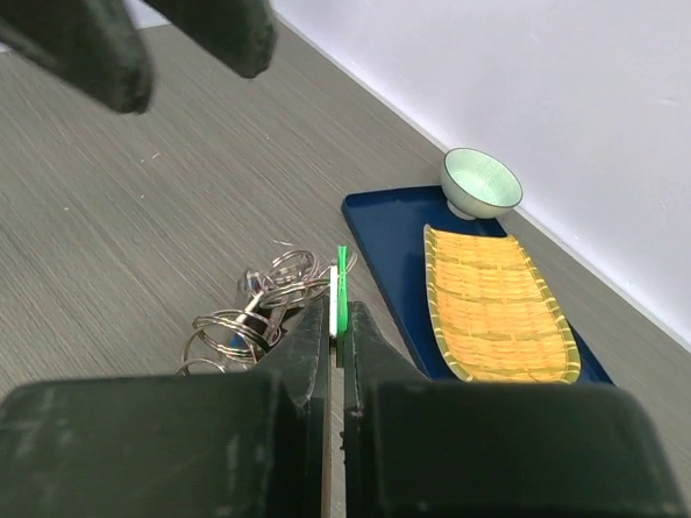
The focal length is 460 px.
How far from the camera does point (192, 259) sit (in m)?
0.46

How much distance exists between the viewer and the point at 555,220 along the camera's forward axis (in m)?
0.67

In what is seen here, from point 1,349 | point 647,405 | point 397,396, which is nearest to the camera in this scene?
point 397,396

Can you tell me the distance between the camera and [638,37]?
0.50 m

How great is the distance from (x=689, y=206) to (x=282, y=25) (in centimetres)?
68.4

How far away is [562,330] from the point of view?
1.647ft

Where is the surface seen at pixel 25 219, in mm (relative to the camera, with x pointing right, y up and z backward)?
(-309, 38, -438)

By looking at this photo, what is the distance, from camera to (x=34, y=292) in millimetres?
399

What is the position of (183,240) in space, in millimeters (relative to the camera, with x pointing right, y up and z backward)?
(-169, 19, -474)

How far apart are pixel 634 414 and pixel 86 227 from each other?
1.651ft

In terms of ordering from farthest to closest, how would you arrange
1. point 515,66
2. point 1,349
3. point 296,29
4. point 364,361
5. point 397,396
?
point 296,29, point 515,66, point 1,349, point 364,361, point 397,396

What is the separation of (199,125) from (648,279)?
63.8 cm

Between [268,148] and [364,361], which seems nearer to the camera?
[364,361]

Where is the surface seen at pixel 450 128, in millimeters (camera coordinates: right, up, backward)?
(166, 205, -713)

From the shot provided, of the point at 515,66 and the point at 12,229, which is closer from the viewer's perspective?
the point at 12,229

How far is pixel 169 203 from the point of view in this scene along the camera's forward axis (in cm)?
49.8

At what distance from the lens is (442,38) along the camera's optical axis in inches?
25.82

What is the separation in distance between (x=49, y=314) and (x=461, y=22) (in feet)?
2.00

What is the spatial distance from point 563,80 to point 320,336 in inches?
23.70

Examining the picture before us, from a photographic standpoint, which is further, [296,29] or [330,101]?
[296,29]

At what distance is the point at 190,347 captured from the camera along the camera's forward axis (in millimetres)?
409

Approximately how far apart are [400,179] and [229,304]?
308 mm

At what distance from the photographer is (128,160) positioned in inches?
20.37
